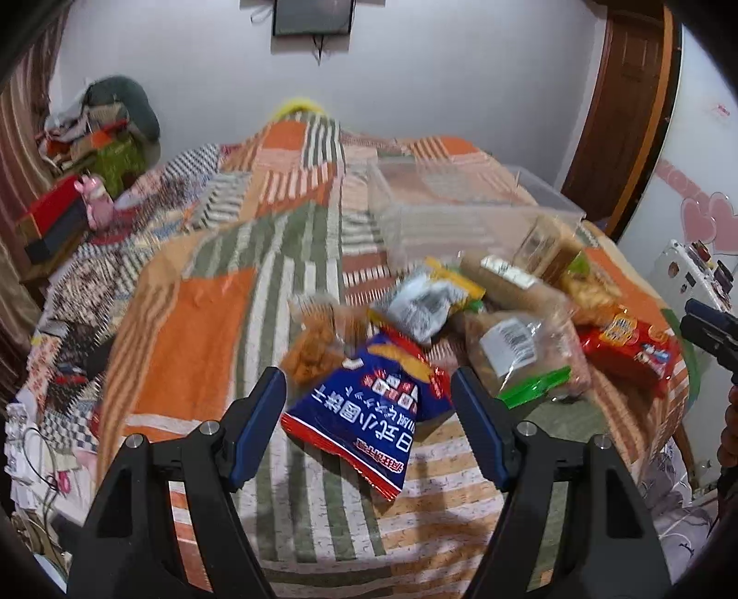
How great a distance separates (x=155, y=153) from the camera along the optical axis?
3.837ft

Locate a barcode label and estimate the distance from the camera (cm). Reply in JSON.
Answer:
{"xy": [517, 350], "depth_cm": 15.5}

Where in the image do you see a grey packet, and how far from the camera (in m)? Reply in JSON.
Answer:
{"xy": [420, 304], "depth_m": 0.216}

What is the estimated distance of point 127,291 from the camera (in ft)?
1.36

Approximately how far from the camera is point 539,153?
175.4 cm

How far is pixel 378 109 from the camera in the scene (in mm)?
1391

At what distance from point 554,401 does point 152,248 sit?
0.72 metres

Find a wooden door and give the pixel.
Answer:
[618,115]

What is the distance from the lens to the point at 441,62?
3.918ft

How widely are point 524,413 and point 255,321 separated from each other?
0.23 m

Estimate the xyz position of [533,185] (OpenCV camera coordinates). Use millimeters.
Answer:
(251, -173, 360)

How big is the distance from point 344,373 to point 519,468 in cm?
12.2

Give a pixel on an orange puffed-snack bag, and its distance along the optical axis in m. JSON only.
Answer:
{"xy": [314, 341], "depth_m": 0.187}

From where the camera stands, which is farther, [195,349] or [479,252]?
[479,252]

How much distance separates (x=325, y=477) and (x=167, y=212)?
833 millimetres

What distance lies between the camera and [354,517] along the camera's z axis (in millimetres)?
139

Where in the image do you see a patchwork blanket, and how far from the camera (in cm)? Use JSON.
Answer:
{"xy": [194, 323], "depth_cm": 25.8}

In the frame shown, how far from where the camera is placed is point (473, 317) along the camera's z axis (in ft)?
0.65

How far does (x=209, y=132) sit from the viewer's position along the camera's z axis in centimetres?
122.1

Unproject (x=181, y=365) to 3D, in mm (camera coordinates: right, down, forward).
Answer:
(-174, 62, 214)

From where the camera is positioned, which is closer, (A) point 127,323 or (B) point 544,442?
(B) point 544,442

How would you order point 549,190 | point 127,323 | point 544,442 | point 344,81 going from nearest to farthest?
point 544,442 → point 127,323 → point 549,190 → point 344,81

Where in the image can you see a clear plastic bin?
[461, 208]
